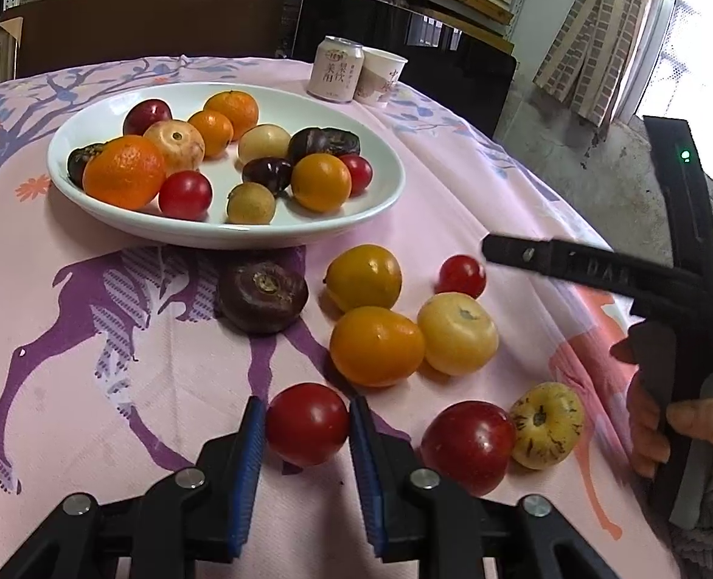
- From the camera, how far is the pale yellow fruit at x=459, y=332?
(1) 165 mm (2) 95 mm
- 1
- camera to the paper cup at x=382, y=76 distance pls
(1) 220 mm (2) 478 mm
- 2
- How far off is the dark purple fruit at x=263, y=295 from whoever took this picture?
(1) 395 mm (2) 102 mm (3) 160 mm (4) 252 mm
- 3
- What's the distance to the surface at x=60, y=434 from the camera position?
(1) 65 mm (2) 100 mm
- 2
- how far away is the small red tomato at x=308, y=423 from the camera in this shot
(1) 109 mm (2) 421 mm (3) 214 mm
- 1
- What distance separates the paper cup at x=382, y=76 from the red apple-like fruit at x=468, y=446?
(1) 507 mm (2) 355 mm (3) 725 mm
- 1
- How far is the drink can at x=337, y=67 from where the picture was taken?
(1) 112 mm (2) 56 mm (3) 438 mm (4) 221 mm
- 3
- Would you say the surface at x=303, y=137 sits under 100 mm away from the camera?
(1) No (2) Yes
- 1
